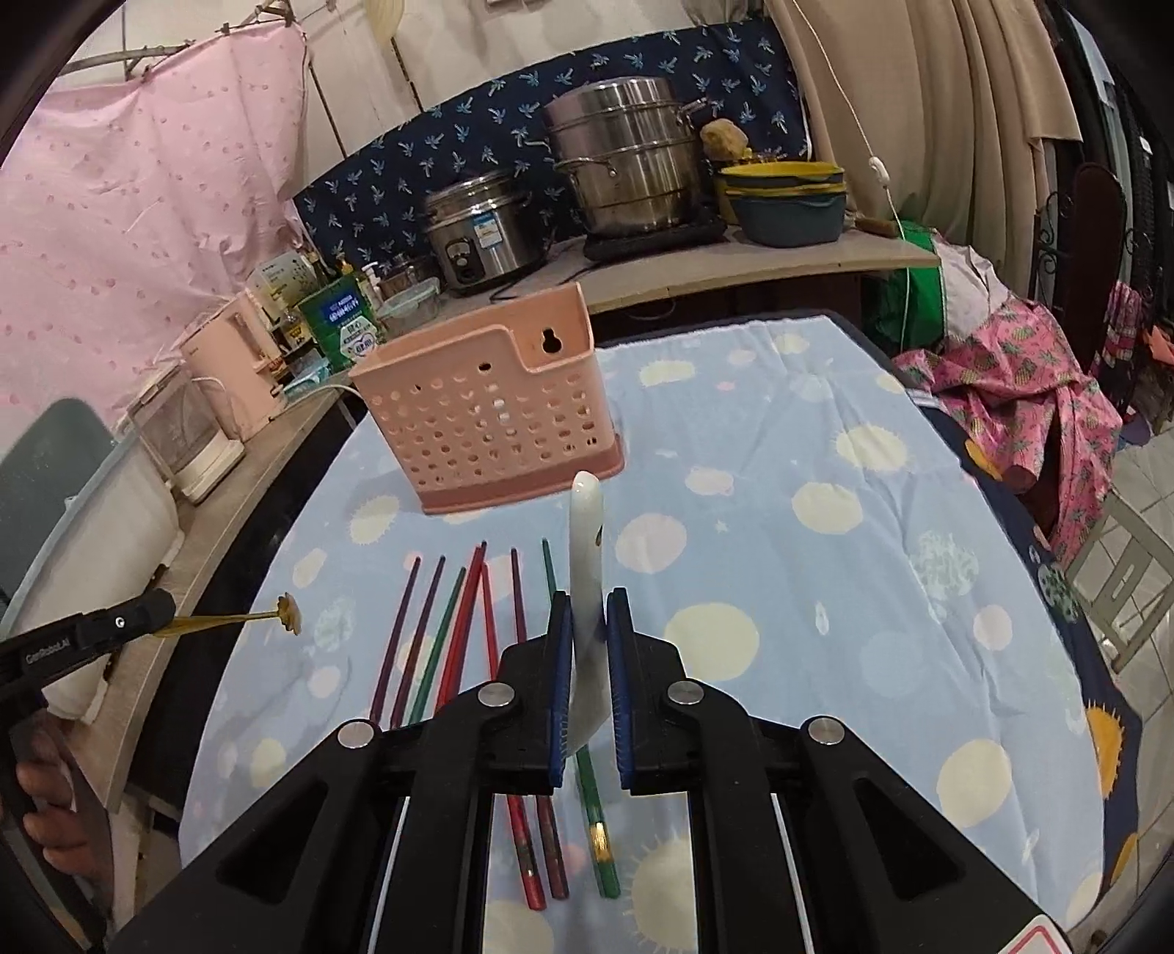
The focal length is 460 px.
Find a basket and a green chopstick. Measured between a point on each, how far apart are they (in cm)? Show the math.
Basket: at (486, 405), depth ≈ 32.0 cm
Green chopstick: at (588, 789), depth ≈ 19.1 cm
Offset in the image plane ≈ 22.3 cm
Depth offset = 32.0 - 19.1 = 12.9 cm
Total distance = √(offset in the image plane² + depth offset²) = √(22.3² + 12.9²) = 25.8 cm
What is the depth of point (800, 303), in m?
0.697
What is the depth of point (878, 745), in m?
0.161
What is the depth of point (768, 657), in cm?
21.7
